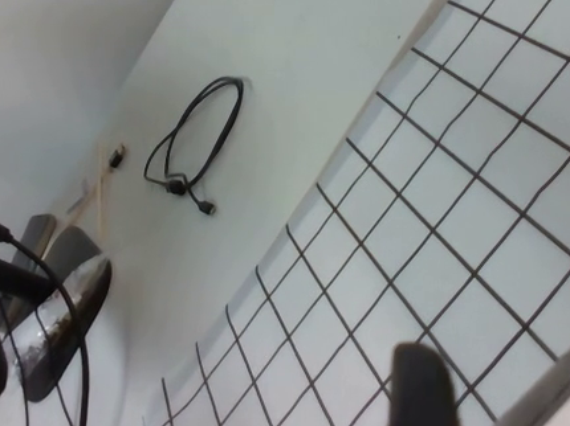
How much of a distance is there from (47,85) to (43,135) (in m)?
0.087

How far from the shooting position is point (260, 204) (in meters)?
0.651

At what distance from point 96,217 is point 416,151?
0.549 meters

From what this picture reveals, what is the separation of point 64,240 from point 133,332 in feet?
1.044

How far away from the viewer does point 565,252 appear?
385 millimetres

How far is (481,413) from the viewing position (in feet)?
1.258

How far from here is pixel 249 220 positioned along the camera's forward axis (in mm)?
654

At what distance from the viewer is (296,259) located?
0.569m

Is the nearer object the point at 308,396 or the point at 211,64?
the point at 308,396

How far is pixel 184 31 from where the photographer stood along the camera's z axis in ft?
3.318

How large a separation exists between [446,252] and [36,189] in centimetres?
99.6

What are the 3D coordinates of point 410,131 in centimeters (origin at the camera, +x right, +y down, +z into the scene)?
(8.3, -5.4, 52.9)

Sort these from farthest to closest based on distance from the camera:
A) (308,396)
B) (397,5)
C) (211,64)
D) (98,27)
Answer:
(98,27) > (211,64) > (397,5) > (308,396)

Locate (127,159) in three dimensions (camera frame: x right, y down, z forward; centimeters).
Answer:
(-18.8, -6.5, 96.5)

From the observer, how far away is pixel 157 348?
68.1 centimetres

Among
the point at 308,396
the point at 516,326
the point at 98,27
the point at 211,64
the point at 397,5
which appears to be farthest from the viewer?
the point at 98,27

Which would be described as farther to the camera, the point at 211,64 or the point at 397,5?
the point at 211,64

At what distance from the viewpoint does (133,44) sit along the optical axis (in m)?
1.222

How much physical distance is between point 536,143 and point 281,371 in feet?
0.711

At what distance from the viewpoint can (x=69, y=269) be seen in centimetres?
94.0

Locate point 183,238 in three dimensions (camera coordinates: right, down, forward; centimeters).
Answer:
(-9.3, 2.4, 73.9)

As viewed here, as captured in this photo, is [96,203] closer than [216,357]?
No

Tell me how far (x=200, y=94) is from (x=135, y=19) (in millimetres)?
402
